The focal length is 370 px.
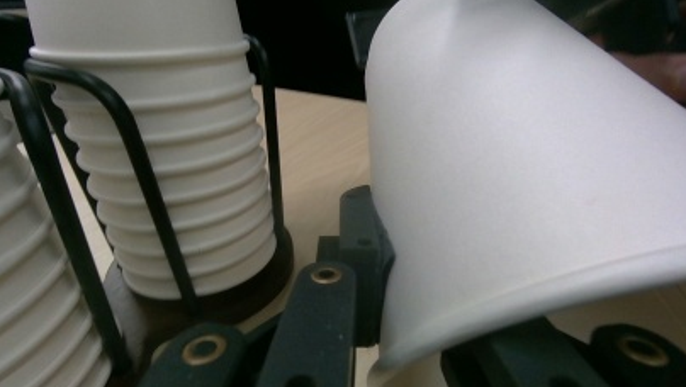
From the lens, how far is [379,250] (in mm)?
81

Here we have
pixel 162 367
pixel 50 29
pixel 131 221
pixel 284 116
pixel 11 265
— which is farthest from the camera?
pixel 284 116

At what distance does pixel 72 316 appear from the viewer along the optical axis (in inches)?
5.34

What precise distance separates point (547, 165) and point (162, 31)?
0.456 feet

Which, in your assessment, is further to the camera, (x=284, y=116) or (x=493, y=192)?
(x=284, y=116)

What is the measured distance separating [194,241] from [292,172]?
184 mm

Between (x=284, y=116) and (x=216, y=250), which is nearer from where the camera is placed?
(x=216, y=250)

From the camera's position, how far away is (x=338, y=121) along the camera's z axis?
477 mm

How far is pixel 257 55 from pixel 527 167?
6.36 inches

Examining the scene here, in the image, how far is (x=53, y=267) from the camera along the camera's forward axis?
127 millimetres

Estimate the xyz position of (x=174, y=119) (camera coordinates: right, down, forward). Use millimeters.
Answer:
(-68, -30, 149)

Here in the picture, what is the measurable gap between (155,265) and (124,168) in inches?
1.98

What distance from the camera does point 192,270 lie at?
17.7 centimetres

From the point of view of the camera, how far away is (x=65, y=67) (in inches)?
5.19

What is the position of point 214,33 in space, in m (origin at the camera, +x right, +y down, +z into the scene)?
(-0.053, -0.067, 0.153)

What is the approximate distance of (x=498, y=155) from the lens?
0.231ft

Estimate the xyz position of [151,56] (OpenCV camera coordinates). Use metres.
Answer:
(-0.071, -0.051, 0.137)

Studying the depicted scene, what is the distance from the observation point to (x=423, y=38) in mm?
103

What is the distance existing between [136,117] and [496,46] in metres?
0.130

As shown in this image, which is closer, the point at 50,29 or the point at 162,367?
the point at 162,367

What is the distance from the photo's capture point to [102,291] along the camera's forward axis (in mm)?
142

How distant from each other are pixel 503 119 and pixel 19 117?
0.135 metres

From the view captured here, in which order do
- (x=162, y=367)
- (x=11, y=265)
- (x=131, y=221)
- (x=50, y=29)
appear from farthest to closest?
(x=131, y=221), (x=50, y=29), (x=11, y=265), (x=162, y=367)
